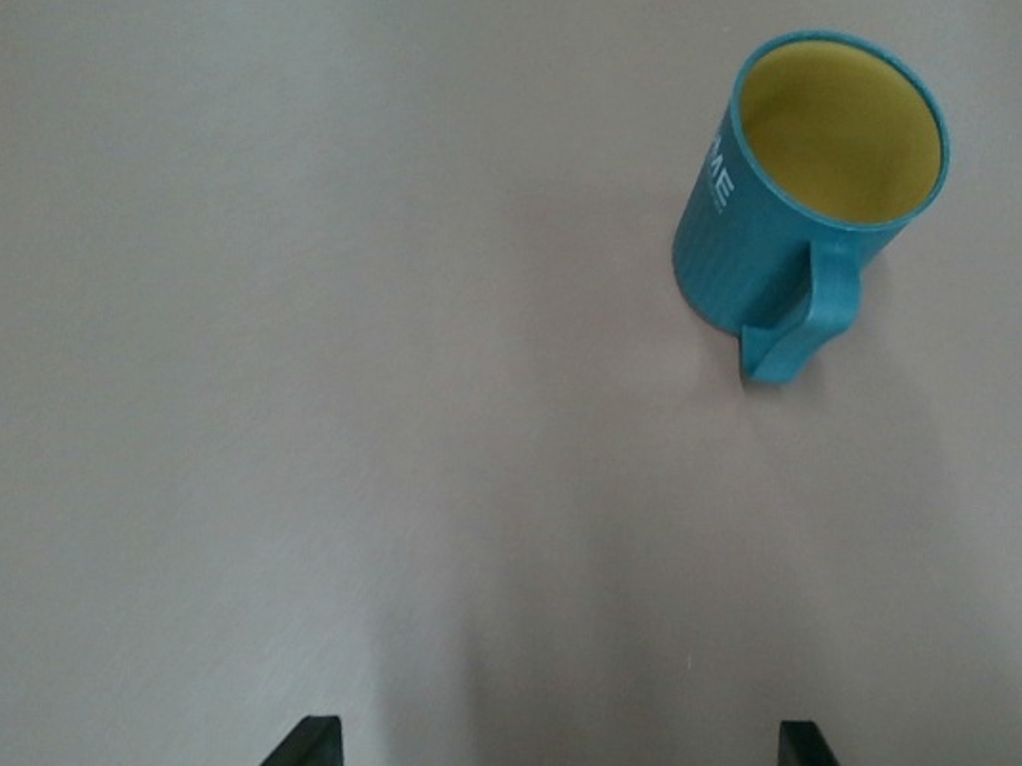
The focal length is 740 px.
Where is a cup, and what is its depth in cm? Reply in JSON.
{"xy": [826, 155], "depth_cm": 30.7}
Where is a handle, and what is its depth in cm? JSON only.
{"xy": [776, 351], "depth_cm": 27.9}
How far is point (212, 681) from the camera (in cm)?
25.0
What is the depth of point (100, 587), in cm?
25.3
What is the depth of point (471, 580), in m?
0.275
